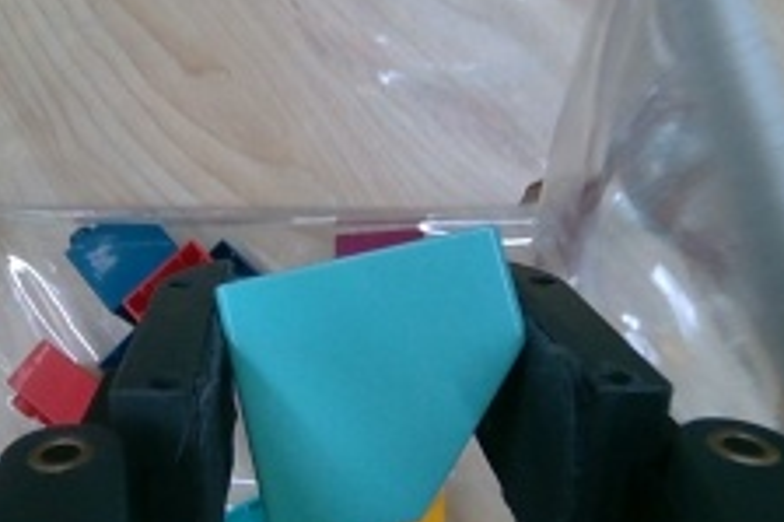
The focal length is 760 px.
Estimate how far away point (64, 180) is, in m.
0.304
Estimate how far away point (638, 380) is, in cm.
7.2
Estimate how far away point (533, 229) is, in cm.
27.6
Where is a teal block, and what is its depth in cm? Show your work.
Position in the image: (376, 338)
Edge pixels: (245, 421), (511, 361)
Apparent size = sqrt((511 - 245)**2 + (421 - 361)**2) = 273 px
True size ~ 3.0 cm
Distance from the camera = focal length * true size / apparent size = 760 * 3.0 / 273 = 8.4 cm
